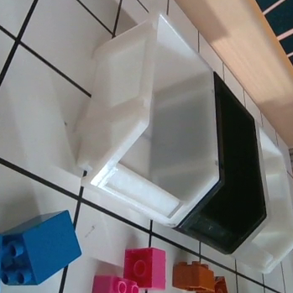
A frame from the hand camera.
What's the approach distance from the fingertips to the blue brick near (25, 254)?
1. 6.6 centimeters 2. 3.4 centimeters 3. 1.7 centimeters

1

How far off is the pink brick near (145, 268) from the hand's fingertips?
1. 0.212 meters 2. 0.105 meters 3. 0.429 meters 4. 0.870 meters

1

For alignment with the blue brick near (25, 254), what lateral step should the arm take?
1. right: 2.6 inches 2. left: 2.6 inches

2

